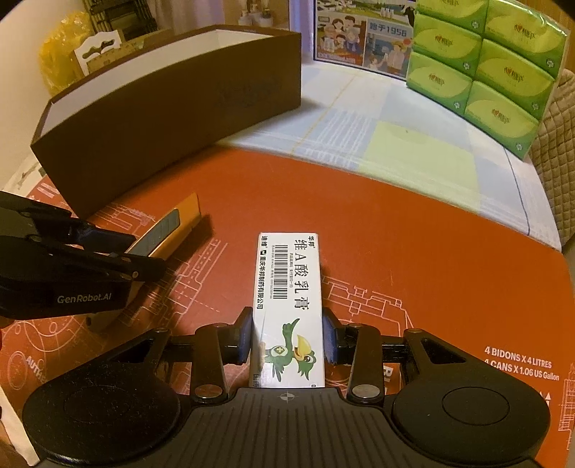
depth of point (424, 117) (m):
0.35
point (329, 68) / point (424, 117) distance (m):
0.25
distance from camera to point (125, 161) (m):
0.24
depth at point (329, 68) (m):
0.47
